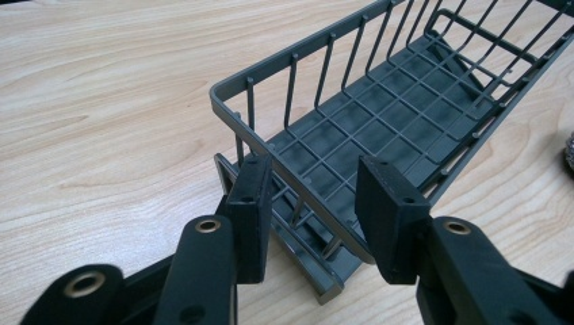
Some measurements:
depth difference (the point at (554, 175) farther than the point at (129, 248)) (cm) = 6
depth at the point at (275, 34) (cm) = 31
distant one of the point at (561, 125), the point at (161, 164) = point at (561, 125)
range to the point at (31, 225) (cm) = 18
the point at (145, 110) z-depth (cm) = 24
